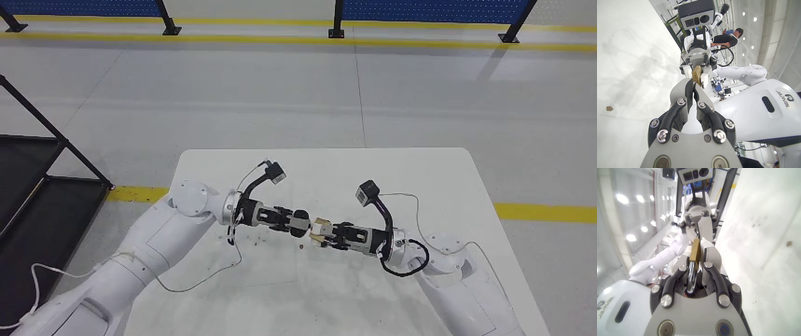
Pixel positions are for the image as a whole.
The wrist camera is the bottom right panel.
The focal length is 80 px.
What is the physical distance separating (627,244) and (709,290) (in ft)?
14.537

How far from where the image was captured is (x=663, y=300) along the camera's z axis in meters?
0.056

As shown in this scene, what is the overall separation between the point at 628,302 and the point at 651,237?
17.981 ft

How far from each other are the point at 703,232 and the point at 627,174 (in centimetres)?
467.0

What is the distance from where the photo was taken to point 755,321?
193 mm

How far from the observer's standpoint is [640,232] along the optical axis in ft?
13.036

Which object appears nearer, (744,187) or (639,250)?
(744,187)

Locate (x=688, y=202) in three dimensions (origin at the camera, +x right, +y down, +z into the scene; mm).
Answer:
(-28, -137, 228)

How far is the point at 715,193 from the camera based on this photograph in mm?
3445

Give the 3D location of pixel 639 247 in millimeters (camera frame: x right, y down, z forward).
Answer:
(-3274, -23, 4161)

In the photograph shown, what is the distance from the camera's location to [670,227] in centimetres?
585.3

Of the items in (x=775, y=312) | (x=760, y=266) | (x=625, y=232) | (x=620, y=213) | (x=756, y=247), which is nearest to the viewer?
(x=775, y=312)

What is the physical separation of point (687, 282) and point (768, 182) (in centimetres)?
36.5

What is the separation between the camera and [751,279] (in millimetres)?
238

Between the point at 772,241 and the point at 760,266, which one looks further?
the point at 760,266

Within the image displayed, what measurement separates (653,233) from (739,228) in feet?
18.599

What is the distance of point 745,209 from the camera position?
0.322m

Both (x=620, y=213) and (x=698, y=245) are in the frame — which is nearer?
(x=698, y=245)

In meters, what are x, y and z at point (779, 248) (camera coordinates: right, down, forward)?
(0.198, 0.000, 0.171)

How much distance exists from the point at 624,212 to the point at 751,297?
451.7cm

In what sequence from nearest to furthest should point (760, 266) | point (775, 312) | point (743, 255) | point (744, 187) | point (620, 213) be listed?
point (775, 312) → point (760, 266) → point (743, 255) → point (744, 187) → point (620, 213)

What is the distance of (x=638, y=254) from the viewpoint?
393.2 cm

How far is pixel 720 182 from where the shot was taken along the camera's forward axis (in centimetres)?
304.4
